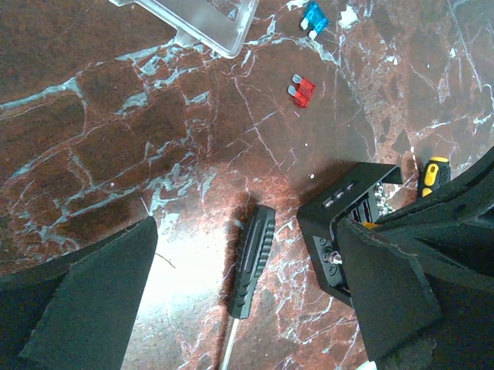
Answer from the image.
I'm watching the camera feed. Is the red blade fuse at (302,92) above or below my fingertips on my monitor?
The red blade fuse at (302,92) appears above the fingertips in the picture.
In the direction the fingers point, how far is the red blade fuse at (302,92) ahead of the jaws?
Around 10 cm to go.
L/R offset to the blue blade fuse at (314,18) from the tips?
Best guess: 5 cm to the right.
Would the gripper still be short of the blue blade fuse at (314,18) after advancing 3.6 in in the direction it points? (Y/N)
Y.
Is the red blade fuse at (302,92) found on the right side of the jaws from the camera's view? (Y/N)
Y.
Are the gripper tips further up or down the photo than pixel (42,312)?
In the photo, the gripper tips appear further up.
